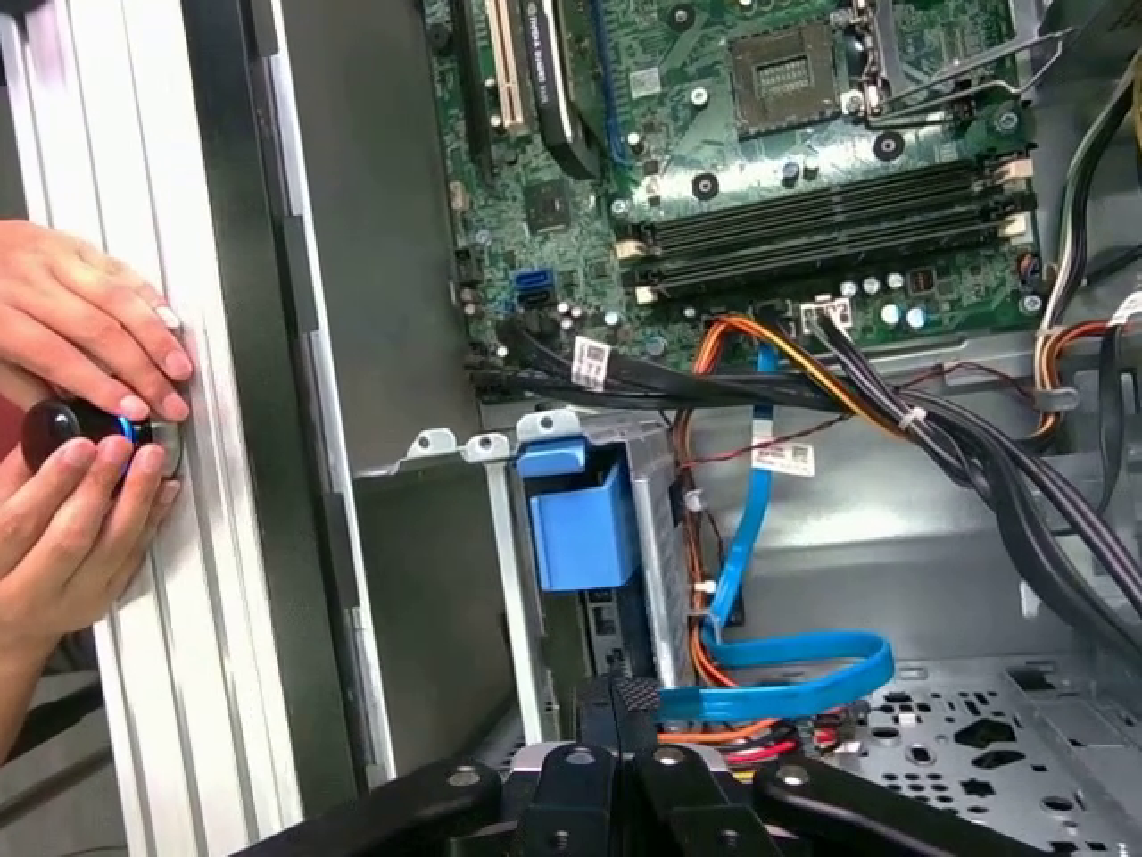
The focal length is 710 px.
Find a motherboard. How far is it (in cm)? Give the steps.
Position in the image: (668, 165)
Edges: (448, 183), (1032, 183)
Size in pixels = 1032 - 448 = 584 px
Real size ≈ 24.6 cm
Depth = focal length × real size / size in pixels = 710 × 24.6 / 584 = 29.9 cm
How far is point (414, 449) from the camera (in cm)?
19.6
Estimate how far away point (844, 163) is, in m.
0.293
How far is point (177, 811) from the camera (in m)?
0.428
